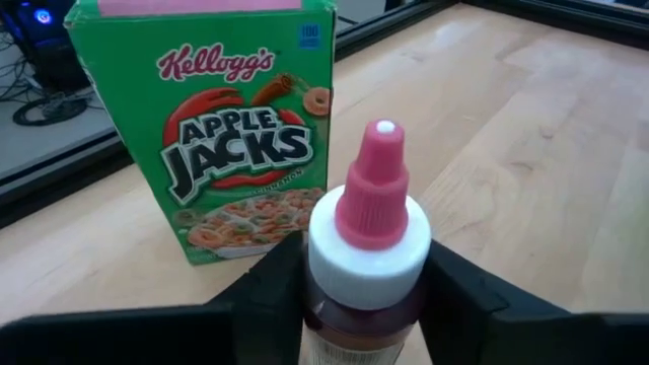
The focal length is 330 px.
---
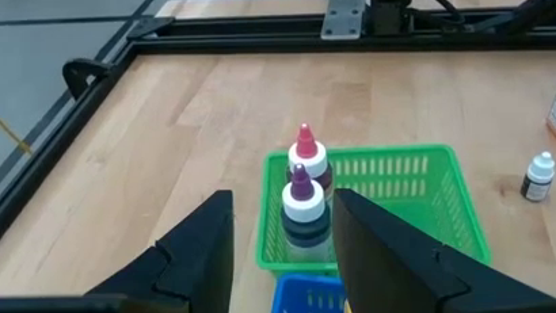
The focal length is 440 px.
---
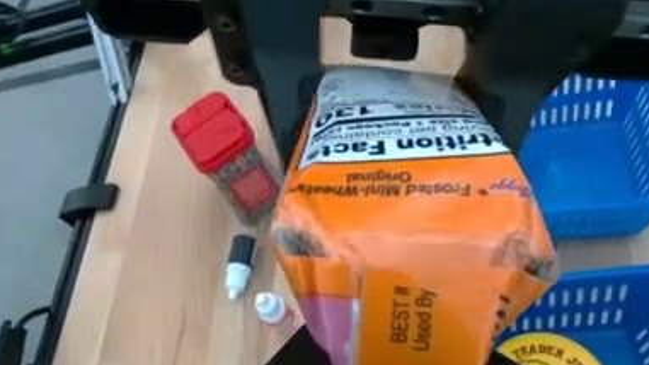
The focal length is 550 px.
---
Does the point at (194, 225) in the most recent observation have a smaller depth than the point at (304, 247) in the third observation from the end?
No

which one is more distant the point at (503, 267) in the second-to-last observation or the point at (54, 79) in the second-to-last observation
The point at (54, 79) in the second-to-last observation

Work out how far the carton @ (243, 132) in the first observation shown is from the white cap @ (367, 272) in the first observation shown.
2.9in

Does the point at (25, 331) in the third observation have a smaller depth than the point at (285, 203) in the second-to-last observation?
No

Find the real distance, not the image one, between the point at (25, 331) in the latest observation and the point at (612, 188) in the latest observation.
17.4in

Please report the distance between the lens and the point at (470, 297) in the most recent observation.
2.5in

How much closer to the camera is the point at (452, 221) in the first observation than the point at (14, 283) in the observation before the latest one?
7.2in

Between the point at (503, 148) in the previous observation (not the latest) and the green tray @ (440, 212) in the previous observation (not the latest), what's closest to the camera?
The green tray @ (440, 212) in the previous observation (not the latest)

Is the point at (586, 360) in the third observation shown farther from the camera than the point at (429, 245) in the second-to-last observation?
Yes

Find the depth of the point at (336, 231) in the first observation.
3.0in

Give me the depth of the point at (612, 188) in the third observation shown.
14.0in

